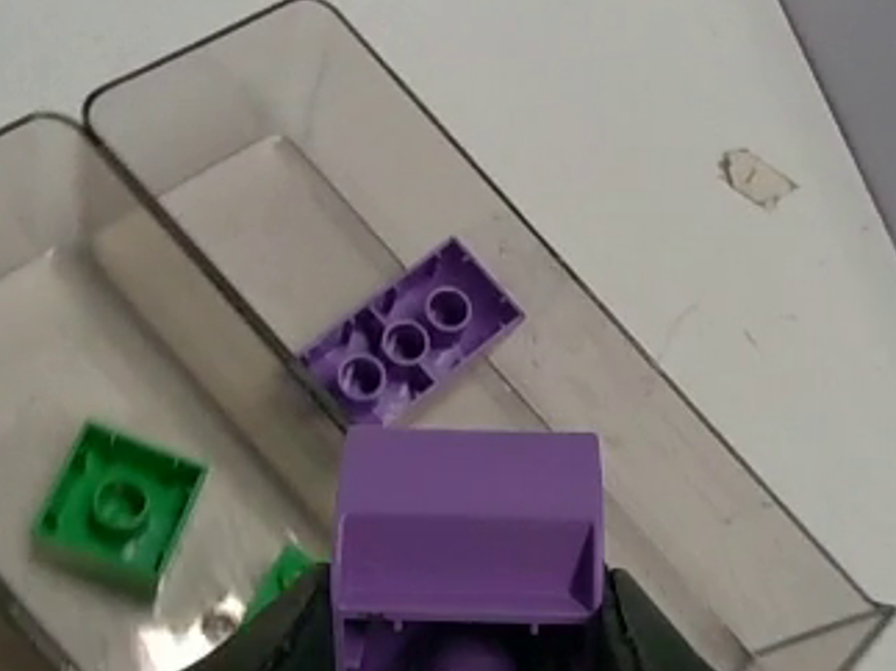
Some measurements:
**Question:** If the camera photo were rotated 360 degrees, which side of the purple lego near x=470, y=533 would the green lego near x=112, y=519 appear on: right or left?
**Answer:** left

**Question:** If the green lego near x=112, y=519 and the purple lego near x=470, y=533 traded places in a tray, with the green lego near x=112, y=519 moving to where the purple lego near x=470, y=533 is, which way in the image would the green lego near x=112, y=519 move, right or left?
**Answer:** right

